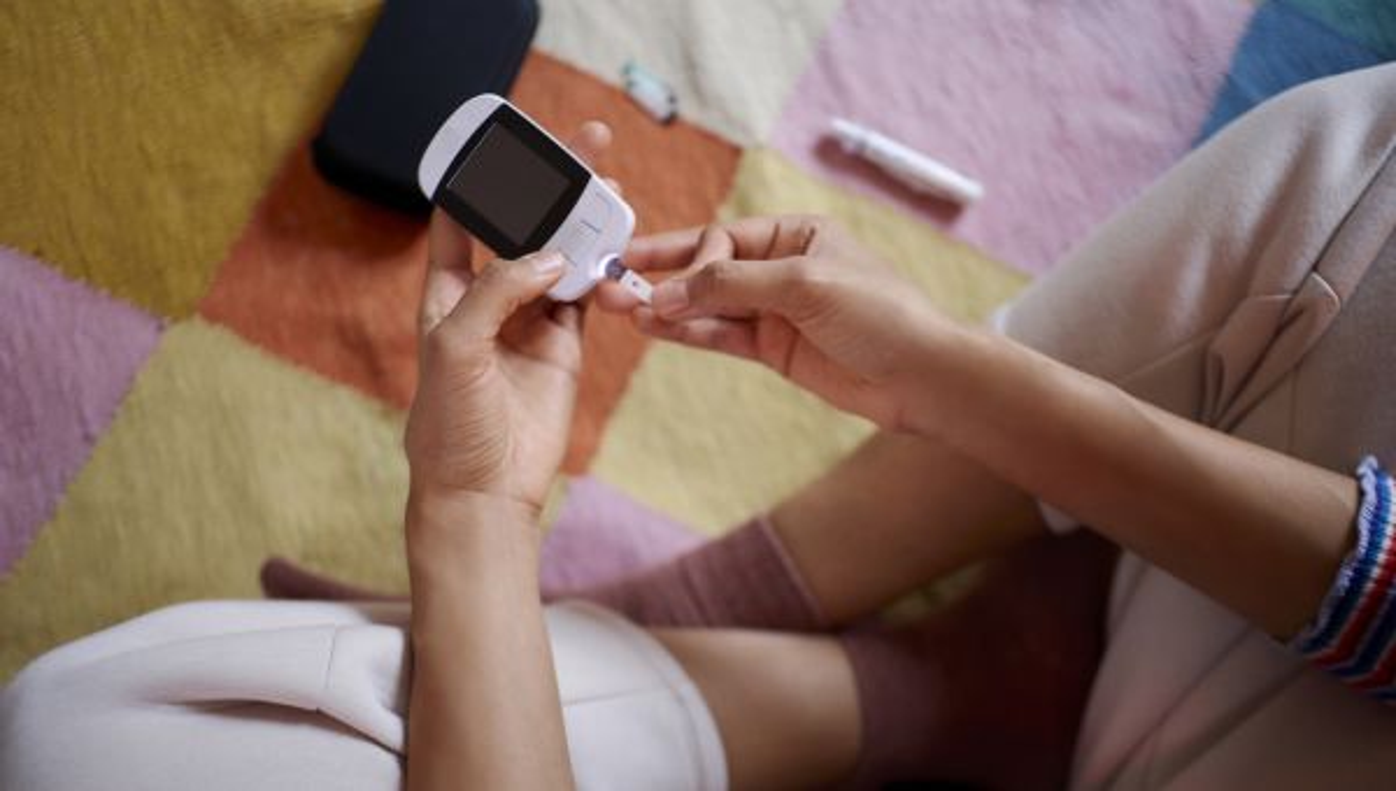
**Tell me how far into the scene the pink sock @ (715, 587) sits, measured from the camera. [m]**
0.729 metres

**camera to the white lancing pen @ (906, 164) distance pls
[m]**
0.814 metres

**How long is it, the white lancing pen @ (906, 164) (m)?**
0.095 metres

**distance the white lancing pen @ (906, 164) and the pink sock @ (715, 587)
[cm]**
27.4 centimetres

